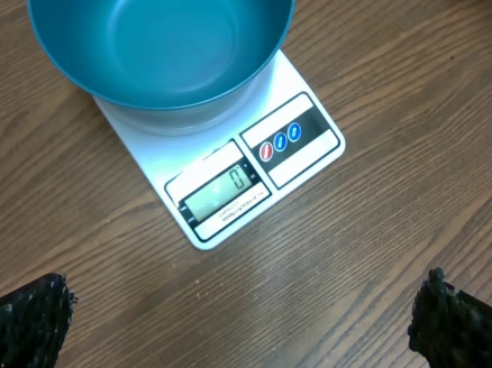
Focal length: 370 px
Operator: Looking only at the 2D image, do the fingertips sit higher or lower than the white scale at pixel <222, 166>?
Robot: Lower.
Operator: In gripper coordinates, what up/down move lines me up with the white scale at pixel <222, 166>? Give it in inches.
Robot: Down 2.2 in.
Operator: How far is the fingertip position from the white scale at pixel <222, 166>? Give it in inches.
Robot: Approximately 7.9 in.
